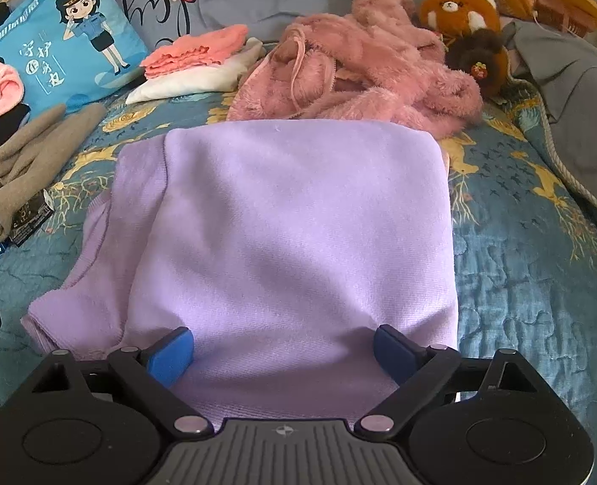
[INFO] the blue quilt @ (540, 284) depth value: 19.3 centimeters.
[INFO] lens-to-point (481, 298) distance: 19.0 centimeters.
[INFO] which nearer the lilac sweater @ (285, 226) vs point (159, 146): The lilac sweater @ (285, 226).
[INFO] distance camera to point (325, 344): 14.8 centimeters.
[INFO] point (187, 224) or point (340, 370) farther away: Point (187, 224).
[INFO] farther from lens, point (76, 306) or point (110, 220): Point (110, 220).
